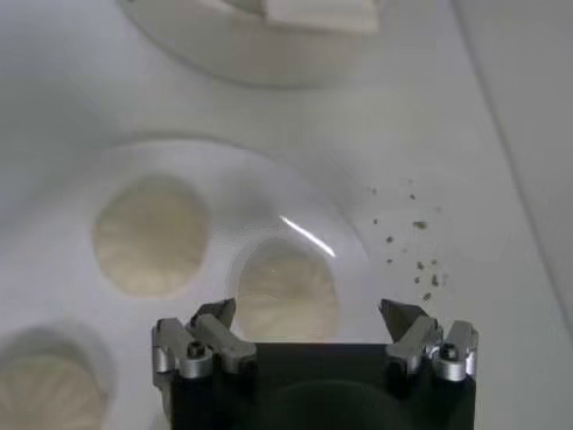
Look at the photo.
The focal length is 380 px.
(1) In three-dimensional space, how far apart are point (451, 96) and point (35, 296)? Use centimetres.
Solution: about 40.9 cm
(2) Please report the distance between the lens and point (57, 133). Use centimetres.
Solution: about 29.3 cm
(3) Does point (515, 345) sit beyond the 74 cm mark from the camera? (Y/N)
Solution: N
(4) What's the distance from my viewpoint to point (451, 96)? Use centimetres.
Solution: about 39.7 cm
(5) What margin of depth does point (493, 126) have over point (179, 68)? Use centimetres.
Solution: about 7.0 cm
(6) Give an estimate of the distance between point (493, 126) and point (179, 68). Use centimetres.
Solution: about 32.1 cm
